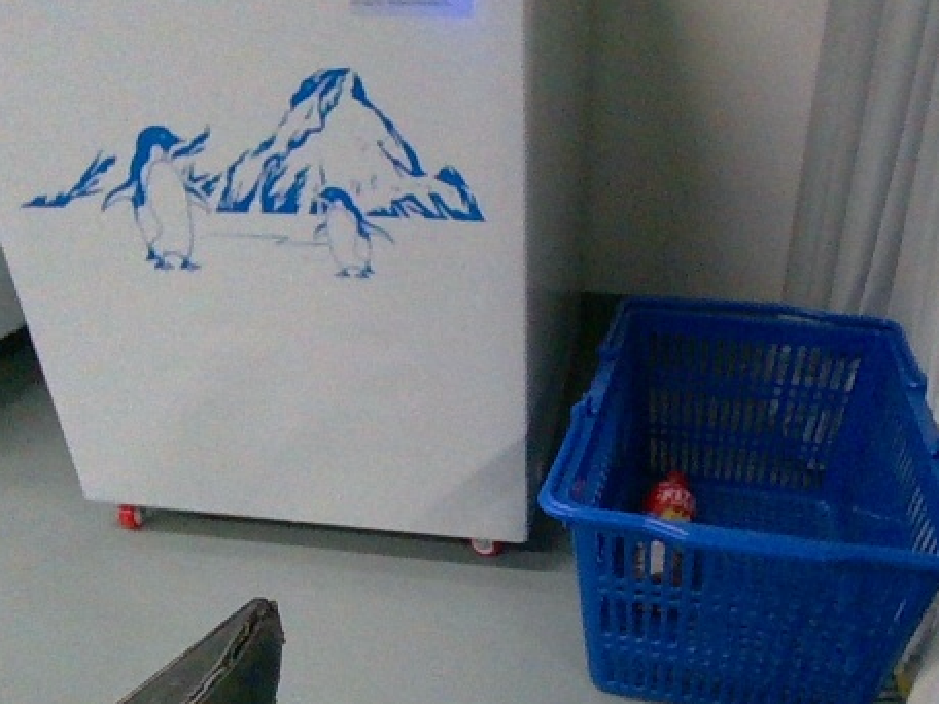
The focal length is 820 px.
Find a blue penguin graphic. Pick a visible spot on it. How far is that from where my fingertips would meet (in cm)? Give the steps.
Where the fingertips would meet: at (606, 632), depth ≈ 10.0 cm
Blue penguin graphic: at (159, 190), depth ≈ 74.1 cm
Ahead = object depth - fingertip depth = 74.1 - 10.0 = 64.1 cm
Right of the fingertips ≈ -35.6 cm
Down from the fingertips ≈ -25.8 cm
Straight-line distance = √(ahead² + right² + down²) = √(64.1² + (-35.6)² + (-25.8)²) = 77.7 cm
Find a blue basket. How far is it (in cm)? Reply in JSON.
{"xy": [777, 608], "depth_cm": 69.2}
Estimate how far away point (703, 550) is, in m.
0.656
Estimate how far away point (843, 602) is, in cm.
67.5
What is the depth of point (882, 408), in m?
0.862
